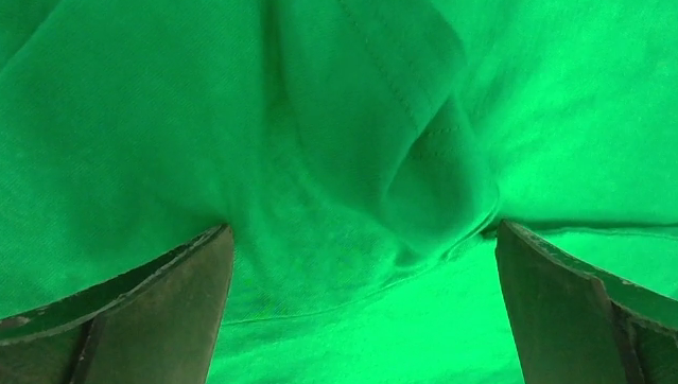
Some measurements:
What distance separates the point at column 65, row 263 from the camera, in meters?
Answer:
0.136
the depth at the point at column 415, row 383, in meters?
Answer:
0.230
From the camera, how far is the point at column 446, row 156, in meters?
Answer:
0.157
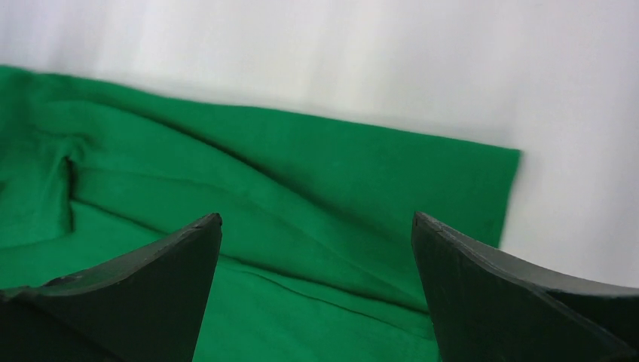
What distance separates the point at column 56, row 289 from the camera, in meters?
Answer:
0.064
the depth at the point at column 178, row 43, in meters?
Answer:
0.296
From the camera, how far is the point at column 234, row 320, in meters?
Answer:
0.249
